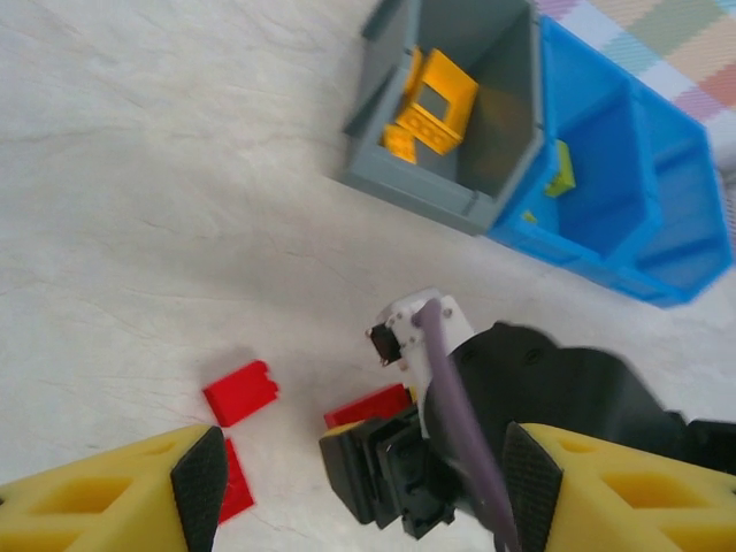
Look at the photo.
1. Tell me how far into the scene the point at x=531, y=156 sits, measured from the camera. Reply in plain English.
The point at x=531, y=156 appears at a camera distance of 0.404m.
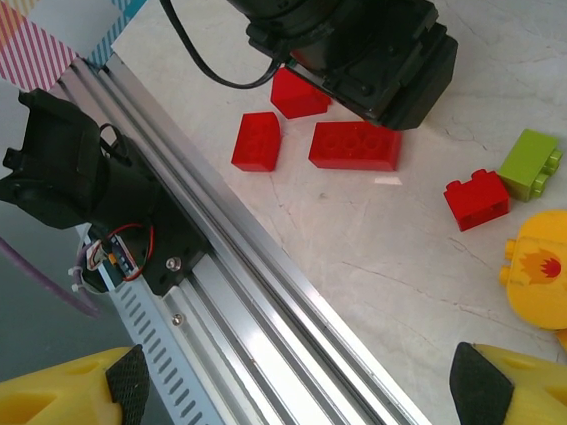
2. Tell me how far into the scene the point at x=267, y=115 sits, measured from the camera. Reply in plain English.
The point at x=267, y=115 appears at a camera distance of 0.336m.
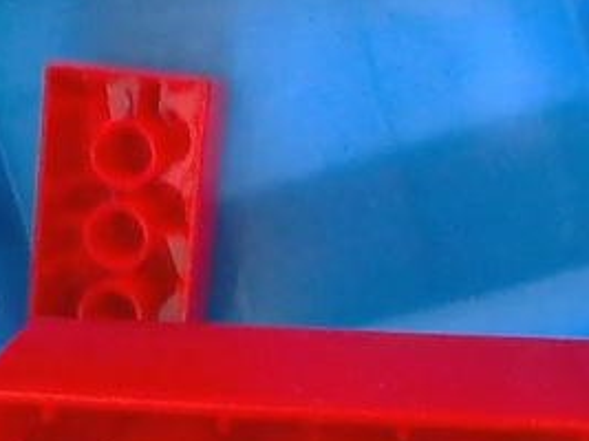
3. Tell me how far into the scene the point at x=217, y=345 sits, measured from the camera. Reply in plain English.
The point at x=217, y=345 appears at a camera distance of 0.089m.
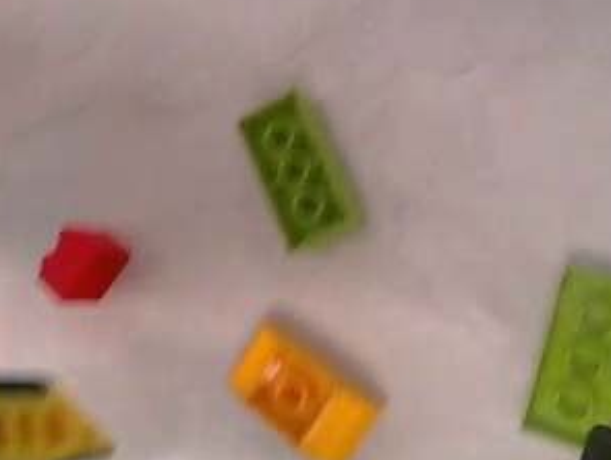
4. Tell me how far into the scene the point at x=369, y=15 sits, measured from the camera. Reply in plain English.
The point at x=369, y=15 appears at a camera distance of 0.359m.
